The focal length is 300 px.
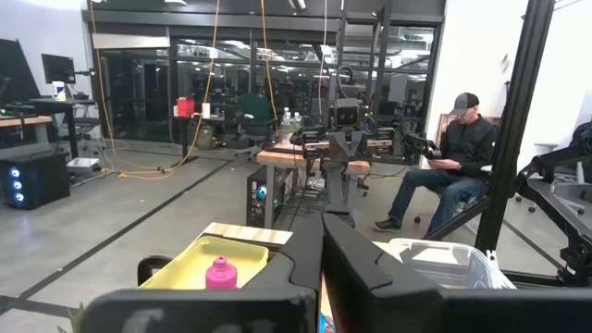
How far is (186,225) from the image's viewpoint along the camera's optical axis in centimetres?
280.7

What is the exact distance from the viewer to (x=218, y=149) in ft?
17.608

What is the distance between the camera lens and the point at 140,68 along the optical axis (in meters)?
5.081

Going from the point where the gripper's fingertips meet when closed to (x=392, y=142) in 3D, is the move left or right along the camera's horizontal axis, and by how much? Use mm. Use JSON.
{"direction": "right", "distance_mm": 182}

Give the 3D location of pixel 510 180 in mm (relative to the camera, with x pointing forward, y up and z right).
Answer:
(659, -25, 471)

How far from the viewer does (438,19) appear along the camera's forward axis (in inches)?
161.49

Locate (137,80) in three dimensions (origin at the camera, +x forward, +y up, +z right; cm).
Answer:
(513.0, 154.3, -277.3)

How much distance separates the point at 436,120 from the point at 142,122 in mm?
4804

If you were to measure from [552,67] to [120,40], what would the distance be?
6.272 meters

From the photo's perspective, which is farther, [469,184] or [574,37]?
[574,37]

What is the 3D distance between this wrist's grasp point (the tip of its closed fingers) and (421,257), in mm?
631

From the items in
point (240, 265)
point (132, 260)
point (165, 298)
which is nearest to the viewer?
point (165, 298)

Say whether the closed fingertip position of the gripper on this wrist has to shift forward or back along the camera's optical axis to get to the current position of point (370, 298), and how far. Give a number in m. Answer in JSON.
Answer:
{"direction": "back", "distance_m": 0.051}

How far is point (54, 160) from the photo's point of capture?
3158 mm

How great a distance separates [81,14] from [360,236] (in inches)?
245.23

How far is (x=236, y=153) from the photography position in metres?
4.982

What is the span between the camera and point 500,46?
3849 millimetres

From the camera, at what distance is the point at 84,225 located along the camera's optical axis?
107.10 inches

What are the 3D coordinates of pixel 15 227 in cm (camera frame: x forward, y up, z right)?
(260.6, -50.8, -248.8)

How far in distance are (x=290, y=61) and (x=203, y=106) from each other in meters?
1.605

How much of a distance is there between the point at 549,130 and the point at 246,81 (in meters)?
4.208

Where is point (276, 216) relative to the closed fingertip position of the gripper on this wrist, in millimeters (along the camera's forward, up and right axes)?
(2574, -406, -206)

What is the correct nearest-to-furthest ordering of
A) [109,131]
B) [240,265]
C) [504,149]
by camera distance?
1. [504,149]
2. [240,265]
3. [109,131]

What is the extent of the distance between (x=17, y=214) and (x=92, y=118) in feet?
7.641

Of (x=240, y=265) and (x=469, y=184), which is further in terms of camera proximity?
(x=469, y=184)

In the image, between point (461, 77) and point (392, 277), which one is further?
point (461, 77)

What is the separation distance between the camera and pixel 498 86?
392.9 cm
